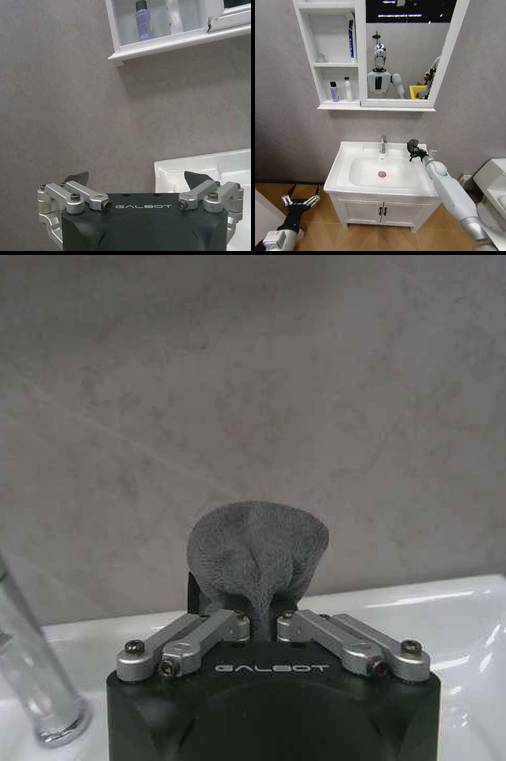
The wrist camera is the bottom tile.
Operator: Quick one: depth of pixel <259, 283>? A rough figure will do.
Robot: 27 cm
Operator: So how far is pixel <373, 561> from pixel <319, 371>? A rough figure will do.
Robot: 16 cm
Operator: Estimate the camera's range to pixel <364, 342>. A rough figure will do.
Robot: 28 cm
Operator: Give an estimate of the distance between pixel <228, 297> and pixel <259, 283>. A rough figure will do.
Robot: 2 cm
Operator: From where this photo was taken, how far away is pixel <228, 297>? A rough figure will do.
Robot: 27 cm
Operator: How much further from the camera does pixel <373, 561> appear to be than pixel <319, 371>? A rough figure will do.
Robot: 5 cm
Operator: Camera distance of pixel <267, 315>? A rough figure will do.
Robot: 28 cm
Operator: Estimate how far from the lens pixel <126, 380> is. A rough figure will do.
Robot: 30 cm
